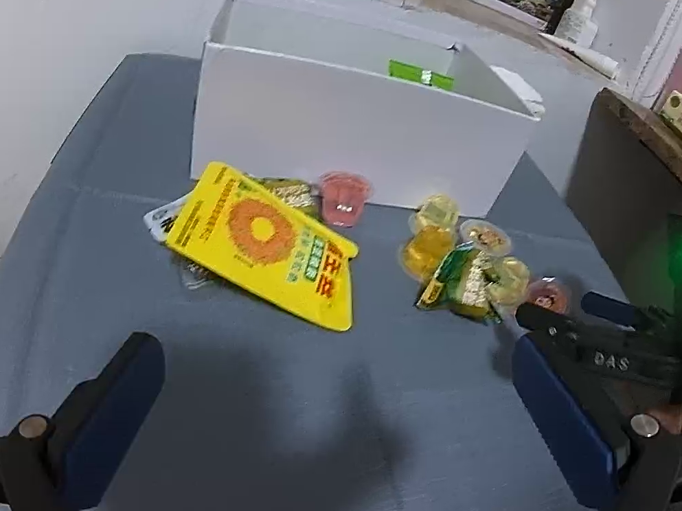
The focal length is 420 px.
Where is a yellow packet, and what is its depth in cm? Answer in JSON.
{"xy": [266, 246], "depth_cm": 26.5}
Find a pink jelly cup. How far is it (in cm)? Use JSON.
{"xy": [345, 198], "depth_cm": 34.2}
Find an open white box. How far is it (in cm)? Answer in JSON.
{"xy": [349, 123], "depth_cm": 31.8}
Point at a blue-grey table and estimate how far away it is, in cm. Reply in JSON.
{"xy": [246, 425], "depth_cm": 20.1}
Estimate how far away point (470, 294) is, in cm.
29.0
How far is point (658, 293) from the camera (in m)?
1.10
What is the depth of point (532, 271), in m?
0.37
